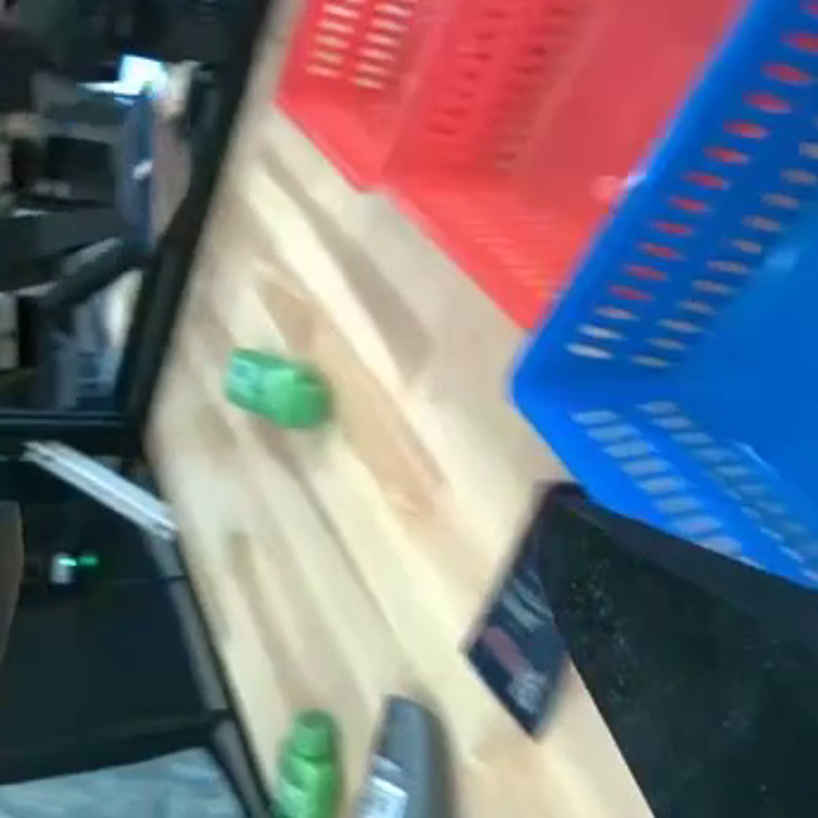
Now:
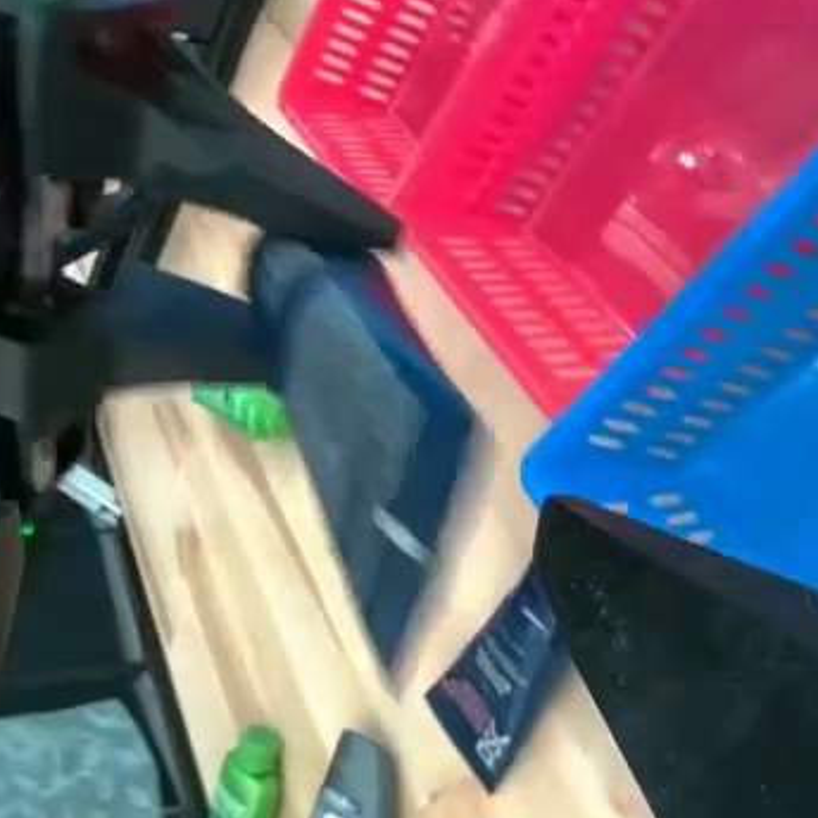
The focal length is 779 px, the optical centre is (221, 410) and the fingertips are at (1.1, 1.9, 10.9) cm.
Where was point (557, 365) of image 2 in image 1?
[537, 286]
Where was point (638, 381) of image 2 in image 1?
[602, 283]
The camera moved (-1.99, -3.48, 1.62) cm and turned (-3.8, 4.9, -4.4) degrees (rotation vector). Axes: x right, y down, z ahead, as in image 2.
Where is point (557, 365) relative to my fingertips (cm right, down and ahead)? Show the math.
In image 1: (537, 286)
Lens distortion: small
With the camera's turn undone = (537, 286) rotated by (3.8, -4.9, 4.4) degrees = (475, 259)
Disparity in y = 259 − 365 = -106 px
Pixels from centre = 259 − 410 = -151 px
Depth = (focal length × move down − pixels from centre × move ahead) / disparity = (779 × (-3.48) − (-151) × 1.62) / (-106) = (-2710.92 − (-244.62)) / (-106) = -2466.3 / (-106) = 23.3 cm
Right of the camera = (x − centre x) × depth / focal length = (557 − 221) × 23.3 / 779 = 10.0 cm
Down from the camera = (y − centre y) × depth / focal length = (365 − 410) × 23.3 / 779 = -1.3 cm
From the fingertips = (right, down, depth) − fingertips = (10.0, -1.3, 23.3) − (1.1, 1.9, 10.9) = (8.9, -3.2, 12.4) cm
Between the fingers? no
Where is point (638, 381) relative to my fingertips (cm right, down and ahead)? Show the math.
In image 1: (602, 283)
Lens distortion: small
With the camera's turn undone = (602, 283) rotated by (3.8, -4.9, 4.4) degrees = (537, 262)
Disparity in y = 262 − 381 = -119 px
Pixels from centre = 262 − 410 = -148 px
Depth = (focal length × move down − pixels from centre × move ahead) / disparity = (779 × (-3.48) − (-148) × 1.62) / (-119) = (-2710.92 − (-239.76)) / (-119) = -2471.16 / (-119) = 20.8 cm
Right of the camera ≈ 11.3 cm
Down from the camera ≈ -0.8 cm
From the fingertips = (right, down, depth) − fingertips = (11.3, -0.8, 20.8) − (1.1, 1.9, 10.9) = (10.2, -2.7, 9.9) cm
Between the fingers? no
